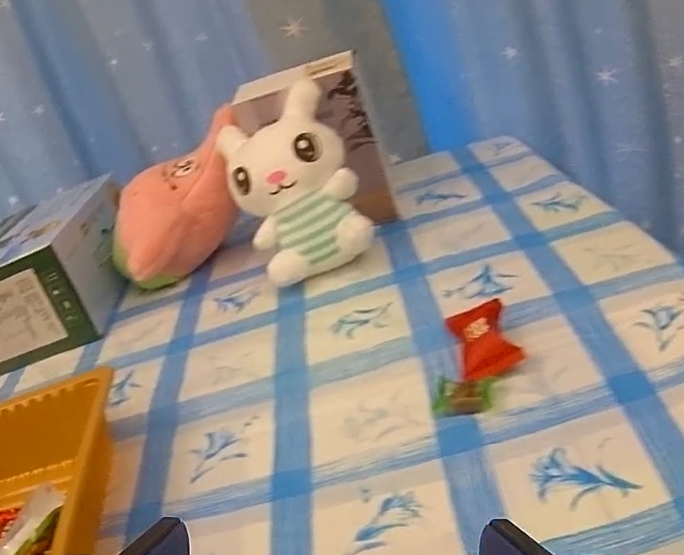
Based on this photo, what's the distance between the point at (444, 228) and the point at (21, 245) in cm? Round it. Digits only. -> 49
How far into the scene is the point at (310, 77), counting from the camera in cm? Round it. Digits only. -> 65
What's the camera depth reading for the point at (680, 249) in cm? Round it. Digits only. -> 86
